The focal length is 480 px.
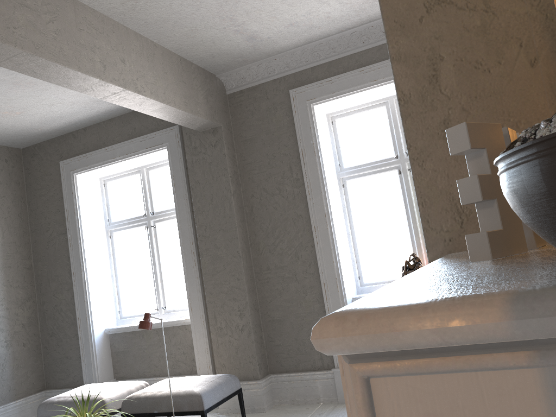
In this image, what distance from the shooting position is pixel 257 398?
14.7 ft

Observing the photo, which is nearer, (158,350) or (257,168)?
(257,168)

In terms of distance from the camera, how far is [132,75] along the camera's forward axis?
3.64 m

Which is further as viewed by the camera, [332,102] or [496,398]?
[332,102]

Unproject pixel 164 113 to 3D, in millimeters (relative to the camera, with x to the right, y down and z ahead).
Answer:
(-1172, -826, 4191)

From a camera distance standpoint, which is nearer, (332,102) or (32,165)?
(332,102)

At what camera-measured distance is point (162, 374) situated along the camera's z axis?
5433 millimetres

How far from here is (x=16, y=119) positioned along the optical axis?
5.16 m

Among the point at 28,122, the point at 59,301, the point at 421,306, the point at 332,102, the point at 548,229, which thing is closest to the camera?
the point at 421,306

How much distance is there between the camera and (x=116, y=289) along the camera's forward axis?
234 inches

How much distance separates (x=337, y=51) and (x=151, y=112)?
180 centimetres

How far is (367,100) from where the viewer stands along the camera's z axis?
4726 mm

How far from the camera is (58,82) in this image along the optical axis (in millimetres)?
3253

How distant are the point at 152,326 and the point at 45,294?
154cm

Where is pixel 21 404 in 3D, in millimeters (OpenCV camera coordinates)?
(-3147, 2226, 5469)

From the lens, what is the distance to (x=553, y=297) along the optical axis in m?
0.20

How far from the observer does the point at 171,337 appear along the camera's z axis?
17.7 ft

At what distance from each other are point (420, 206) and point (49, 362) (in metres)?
6.19

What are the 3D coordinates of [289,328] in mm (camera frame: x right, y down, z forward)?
(-87, 1151, 4624)

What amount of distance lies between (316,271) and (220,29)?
230 centimetres

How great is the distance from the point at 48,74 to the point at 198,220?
207 cm

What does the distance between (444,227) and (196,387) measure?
3.47 meters

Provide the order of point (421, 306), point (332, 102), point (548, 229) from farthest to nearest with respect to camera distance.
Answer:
point (332, 102)
point (548, 229)
point (421, 306)
